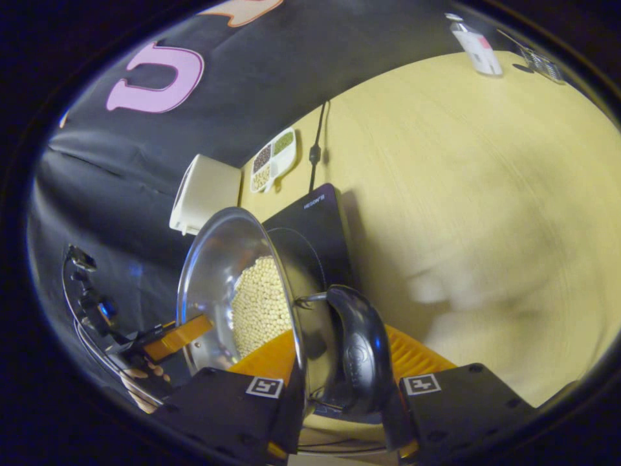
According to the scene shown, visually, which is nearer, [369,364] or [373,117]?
[369,364]

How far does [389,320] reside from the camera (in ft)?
0.672

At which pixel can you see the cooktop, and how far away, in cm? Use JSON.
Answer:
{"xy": [317, 221], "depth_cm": 24.4}

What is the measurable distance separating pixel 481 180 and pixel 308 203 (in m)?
0.217

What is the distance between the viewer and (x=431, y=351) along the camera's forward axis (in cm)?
7.8

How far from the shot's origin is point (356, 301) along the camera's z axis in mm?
91

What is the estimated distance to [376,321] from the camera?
8.4 centimetres

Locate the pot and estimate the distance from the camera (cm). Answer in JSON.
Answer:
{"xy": [215, 259], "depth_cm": 26.9}

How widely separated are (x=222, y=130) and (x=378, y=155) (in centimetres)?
41.2

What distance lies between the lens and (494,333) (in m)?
0.119

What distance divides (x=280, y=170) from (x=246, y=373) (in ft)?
1.299

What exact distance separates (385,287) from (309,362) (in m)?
0.158

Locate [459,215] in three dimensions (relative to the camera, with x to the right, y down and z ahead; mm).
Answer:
(160, -23, 183)

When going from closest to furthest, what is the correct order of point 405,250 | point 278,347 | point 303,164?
1. point 278,347
2. point 405,250
3. point 303,164

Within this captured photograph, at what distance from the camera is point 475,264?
15.8 cm

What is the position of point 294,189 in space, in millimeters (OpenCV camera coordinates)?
(-32, -91, 382)

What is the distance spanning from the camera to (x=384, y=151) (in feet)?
0.896

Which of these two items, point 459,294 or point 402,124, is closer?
point 459,294

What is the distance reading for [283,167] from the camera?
40.1 cm
